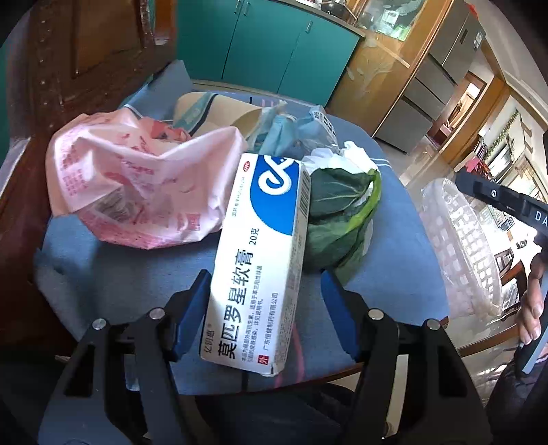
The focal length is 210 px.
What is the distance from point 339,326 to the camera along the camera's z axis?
80 millimetres

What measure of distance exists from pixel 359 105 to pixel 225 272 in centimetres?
145.2

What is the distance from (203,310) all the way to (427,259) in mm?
272

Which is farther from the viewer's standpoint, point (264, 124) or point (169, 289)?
point (264, 124)

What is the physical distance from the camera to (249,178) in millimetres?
117

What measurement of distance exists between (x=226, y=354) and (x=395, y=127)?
2.032 metres

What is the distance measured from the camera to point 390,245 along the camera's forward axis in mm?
208

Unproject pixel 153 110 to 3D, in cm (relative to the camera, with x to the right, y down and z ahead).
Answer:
(-15.0, -14.9, 22.6)

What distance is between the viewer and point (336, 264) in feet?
0.511

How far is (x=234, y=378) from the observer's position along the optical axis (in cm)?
9.8

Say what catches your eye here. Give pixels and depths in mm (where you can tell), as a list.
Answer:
- paper cup (219, 113): 179 mm
- blue cushion (113, 274): 115 mm
- pink plastic bag (137, 185): 95 mm
- green leaf (339, 219): 143 mm
- basket (456, 240)

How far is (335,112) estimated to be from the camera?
1407 mm

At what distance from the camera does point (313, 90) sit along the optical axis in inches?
54.78

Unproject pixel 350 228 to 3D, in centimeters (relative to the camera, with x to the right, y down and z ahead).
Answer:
(5.9, 0.6, 13.8)

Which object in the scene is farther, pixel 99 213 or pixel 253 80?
pixel 253 80

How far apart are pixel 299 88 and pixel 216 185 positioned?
161.0cm

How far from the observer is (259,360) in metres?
0.088

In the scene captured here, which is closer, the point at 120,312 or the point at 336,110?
the point at 120,312
